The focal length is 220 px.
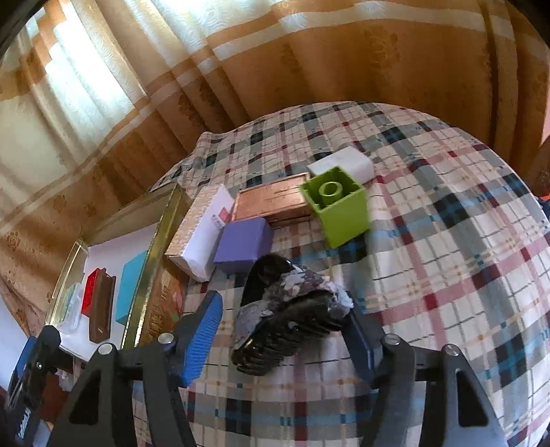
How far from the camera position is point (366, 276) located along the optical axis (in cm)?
12.5

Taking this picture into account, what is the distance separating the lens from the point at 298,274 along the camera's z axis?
0.096m

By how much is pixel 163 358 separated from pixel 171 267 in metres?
0.118

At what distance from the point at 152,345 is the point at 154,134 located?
768mm

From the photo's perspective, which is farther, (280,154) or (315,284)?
(280,154)

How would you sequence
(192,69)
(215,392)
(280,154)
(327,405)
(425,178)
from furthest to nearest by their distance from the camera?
(192,69), (280,154), (425,178), (215,392), (327,405)

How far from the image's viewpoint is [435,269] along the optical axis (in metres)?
0.104

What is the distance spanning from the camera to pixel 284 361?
112mm

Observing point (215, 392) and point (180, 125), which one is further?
point (180, 125)

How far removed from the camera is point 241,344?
9.1 cm

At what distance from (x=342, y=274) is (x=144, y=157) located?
90.8cm

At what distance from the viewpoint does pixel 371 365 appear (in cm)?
5.9

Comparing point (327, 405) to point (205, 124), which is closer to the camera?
point (327, 405)

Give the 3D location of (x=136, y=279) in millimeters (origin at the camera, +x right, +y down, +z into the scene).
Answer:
(-117, 45, 156)

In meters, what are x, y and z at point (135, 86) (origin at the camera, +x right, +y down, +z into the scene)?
(-0.420, -0.424, 0.473)

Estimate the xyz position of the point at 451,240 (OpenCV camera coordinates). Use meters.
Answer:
(0.112, 0.008, 0.108)

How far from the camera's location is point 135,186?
0.998 m

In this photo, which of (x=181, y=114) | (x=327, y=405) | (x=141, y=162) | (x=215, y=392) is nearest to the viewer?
(x=327, y=405)

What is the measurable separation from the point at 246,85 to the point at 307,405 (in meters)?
0.500

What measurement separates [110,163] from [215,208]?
3.665 ft

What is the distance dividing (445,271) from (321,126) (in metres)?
0.220

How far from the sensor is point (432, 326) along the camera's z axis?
0.086 metres

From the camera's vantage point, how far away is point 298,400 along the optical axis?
0.093m
